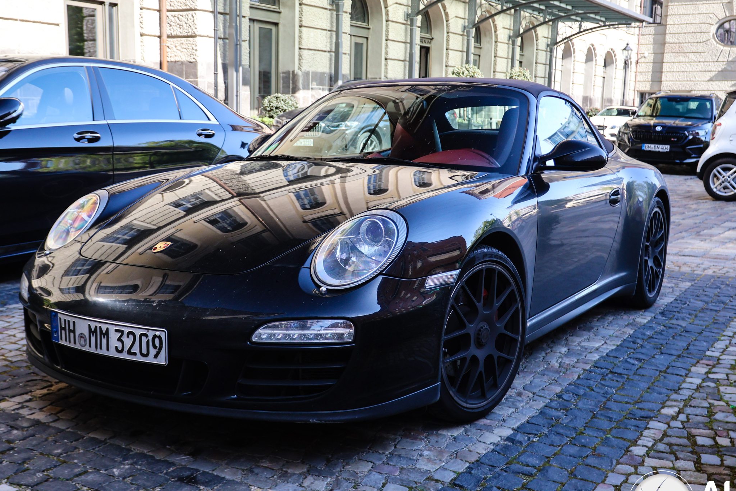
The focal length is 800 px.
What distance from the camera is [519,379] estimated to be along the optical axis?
3.75m

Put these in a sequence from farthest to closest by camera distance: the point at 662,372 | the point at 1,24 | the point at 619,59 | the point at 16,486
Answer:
the point at 619,59 → the point at 1,24 → the point at 662,372 → the point at 16,486

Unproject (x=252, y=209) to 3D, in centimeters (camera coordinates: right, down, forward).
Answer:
(-45, -14, 309)

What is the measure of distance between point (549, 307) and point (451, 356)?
999mm

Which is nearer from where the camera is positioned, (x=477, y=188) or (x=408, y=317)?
(x=408, y=317)

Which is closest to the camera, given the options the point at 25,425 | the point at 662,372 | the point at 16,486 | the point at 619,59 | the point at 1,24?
the point at 16,486

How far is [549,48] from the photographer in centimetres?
3082

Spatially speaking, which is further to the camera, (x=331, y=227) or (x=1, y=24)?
(x=1, y=24)

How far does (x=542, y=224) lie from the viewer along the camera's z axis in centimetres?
363

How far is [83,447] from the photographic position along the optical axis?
281cm

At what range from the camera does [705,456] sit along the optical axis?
9.75ft

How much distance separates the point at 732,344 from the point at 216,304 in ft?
10.3

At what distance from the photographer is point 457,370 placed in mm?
3084

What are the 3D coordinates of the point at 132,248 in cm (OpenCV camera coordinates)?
(-87, 1, 294)

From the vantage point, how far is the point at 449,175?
11.3 feet

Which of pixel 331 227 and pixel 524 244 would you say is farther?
pixel 524 244

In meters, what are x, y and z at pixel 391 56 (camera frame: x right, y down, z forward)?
(0.61, -4.99, 21.19)

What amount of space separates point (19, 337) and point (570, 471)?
283 cm

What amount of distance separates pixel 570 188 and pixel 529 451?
150cm

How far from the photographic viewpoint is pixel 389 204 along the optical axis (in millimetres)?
2983

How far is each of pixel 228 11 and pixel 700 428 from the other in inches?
535

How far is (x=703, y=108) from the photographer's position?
17.7m

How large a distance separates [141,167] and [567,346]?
321 cm
